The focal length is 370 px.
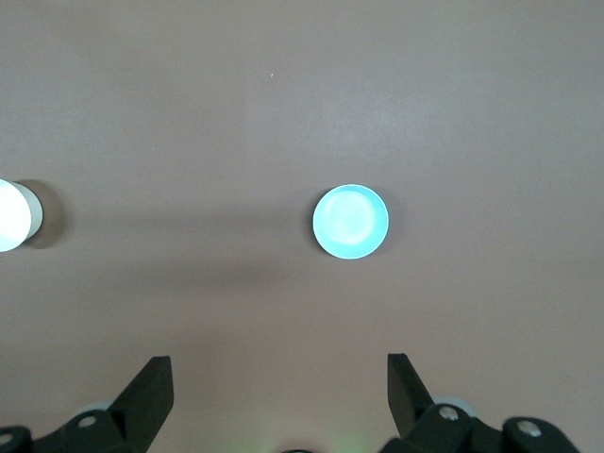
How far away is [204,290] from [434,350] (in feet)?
1.408

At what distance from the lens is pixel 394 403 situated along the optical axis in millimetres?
134

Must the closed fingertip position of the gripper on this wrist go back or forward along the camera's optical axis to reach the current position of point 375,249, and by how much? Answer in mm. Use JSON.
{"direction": "forward", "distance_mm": 428}

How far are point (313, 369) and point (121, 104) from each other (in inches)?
22.20

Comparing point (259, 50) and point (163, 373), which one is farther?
point (259, 50)

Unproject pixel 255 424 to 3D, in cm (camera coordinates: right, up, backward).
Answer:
(-9.4, -37.5, -69.3)

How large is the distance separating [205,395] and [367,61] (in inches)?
25.72

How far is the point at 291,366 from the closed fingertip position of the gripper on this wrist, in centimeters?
54.2

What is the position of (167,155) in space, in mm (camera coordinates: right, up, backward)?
(-226, 120, -602)

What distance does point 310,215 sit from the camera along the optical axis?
0.619 meters

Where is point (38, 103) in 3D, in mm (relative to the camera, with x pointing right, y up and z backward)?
(-432, 202, -587)

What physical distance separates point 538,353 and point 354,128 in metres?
0.526

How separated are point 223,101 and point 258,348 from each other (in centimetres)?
43.3

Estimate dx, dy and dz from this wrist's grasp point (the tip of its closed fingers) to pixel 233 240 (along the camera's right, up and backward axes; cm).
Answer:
(-11.1, 3.9, -46.3)

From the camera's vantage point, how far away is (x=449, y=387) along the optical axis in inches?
26.57

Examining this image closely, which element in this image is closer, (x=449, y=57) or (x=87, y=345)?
(x=449, y=57)

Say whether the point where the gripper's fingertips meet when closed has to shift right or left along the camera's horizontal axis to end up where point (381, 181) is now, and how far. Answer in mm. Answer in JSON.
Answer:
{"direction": "right", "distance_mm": 139}

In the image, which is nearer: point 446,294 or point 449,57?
point 449,57

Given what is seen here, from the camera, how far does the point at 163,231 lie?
625 millimetres

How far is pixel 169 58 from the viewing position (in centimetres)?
57.3

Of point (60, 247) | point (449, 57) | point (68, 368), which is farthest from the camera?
point (68, 368)

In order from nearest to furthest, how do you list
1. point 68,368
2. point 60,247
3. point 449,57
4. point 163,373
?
1. point 163,373
2. point 449,57
3. point 60,247
4. point 68,368

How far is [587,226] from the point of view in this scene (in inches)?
24.30

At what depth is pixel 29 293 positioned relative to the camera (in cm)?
64.6

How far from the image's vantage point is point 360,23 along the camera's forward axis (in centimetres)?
56.2

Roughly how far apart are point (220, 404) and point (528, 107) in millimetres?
747

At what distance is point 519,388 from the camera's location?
0.674m
